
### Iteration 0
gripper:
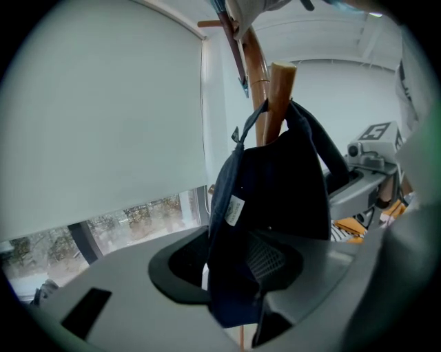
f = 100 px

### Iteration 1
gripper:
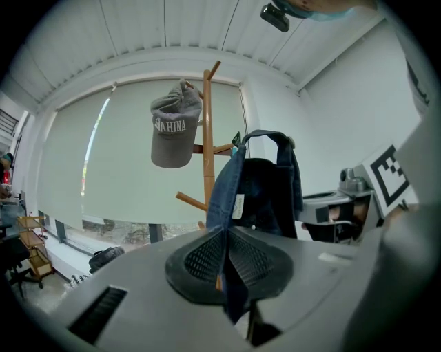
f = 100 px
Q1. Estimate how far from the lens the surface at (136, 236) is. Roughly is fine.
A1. The camera is 114 cm from the surface at (136, 236).

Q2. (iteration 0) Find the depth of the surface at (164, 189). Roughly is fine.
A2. Close to 60 cm.

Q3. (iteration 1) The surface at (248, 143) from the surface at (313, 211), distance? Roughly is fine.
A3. The distance is about 105 cm.

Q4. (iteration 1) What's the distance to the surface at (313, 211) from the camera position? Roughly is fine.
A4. It's roughly 11 cm from the lens.

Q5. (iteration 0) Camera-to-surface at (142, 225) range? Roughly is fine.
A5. Roughly 63 cm.

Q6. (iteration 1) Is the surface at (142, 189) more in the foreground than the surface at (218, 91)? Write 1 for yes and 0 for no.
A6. 1

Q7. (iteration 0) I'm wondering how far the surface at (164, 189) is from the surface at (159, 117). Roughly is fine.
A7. Around 45 cm, point to point.

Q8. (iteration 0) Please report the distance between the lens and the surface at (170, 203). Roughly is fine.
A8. Estimated at 81 cm.

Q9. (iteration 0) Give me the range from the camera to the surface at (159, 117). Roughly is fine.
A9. That's 53 cm.

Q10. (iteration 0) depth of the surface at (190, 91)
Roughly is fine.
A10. About 68 cm from the camera.

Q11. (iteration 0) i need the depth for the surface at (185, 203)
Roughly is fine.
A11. Looks like 94 cm.

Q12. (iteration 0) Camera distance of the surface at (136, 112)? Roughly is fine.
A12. Looks like 42 cm.

